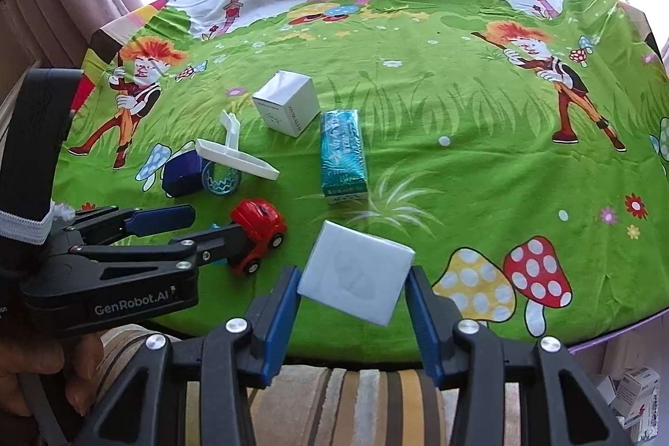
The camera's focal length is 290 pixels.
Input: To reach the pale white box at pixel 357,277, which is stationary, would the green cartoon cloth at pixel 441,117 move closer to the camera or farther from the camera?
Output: Closer
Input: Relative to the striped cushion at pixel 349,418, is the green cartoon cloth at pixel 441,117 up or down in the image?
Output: Up
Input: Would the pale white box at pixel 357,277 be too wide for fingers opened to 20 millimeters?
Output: Yep
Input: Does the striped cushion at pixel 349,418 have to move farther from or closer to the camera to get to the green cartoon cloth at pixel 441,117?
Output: Farther
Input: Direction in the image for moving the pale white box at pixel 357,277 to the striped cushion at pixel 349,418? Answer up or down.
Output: Down
